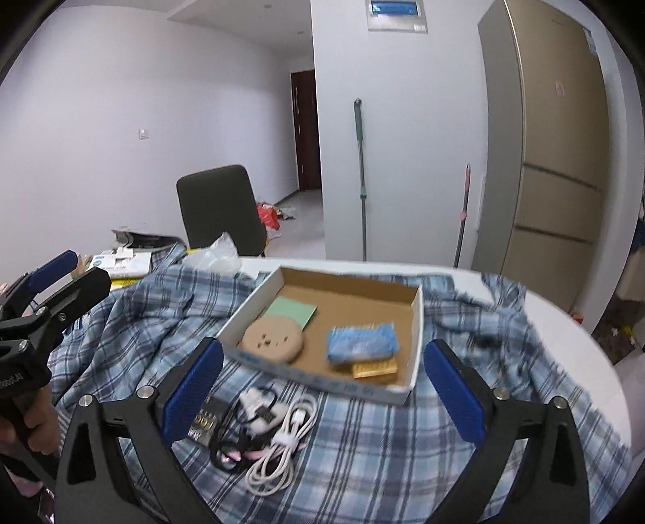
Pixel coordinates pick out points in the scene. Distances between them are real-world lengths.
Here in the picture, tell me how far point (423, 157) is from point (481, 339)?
3.780 ft

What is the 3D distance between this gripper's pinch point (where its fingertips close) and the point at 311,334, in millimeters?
218

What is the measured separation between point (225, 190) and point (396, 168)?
88.1cm

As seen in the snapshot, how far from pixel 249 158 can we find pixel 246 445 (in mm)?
3036

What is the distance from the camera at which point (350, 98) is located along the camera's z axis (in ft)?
3.609

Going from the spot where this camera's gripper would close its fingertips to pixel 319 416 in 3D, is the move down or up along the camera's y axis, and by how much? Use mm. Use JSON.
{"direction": "down", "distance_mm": 122}

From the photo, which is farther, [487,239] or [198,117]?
[198,117]

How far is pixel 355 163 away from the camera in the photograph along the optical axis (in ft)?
4.205

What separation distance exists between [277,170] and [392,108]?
262.6cm

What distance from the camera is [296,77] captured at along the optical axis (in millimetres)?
3177

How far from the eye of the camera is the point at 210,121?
192.0cm

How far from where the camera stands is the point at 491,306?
0.301 metres

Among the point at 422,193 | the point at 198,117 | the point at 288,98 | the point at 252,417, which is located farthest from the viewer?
the point at 288,98

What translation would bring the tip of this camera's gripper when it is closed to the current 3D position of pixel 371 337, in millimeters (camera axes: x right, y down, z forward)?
(55, 40, 138)

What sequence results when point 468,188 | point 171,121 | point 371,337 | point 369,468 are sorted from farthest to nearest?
point 171,121 > point 468,188 > point 371,337 > point 369,468

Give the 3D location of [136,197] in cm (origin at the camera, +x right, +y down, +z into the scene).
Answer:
(-132.1, -51.4, 136.5)

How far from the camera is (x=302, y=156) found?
12.793 feet

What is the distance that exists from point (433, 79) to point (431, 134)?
322mm

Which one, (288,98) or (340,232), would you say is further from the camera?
(288,98)

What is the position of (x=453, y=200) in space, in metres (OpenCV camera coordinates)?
(0.740, -0.381, 1.204)

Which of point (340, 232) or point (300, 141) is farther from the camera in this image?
point (300, 141)

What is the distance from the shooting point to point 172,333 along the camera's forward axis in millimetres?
343

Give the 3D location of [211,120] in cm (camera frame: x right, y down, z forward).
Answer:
(-106.7, -145.2, 192.8)

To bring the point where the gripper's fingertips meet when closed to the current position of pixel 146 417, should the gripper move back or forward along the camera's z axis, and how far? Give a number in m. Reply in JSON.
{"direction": "back", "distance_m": 0.080}

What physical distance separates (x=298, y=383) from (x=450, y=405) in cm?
22.6

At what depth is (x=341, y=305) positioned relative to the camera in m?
0.389

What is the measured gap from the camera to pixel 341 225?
58.81 inches
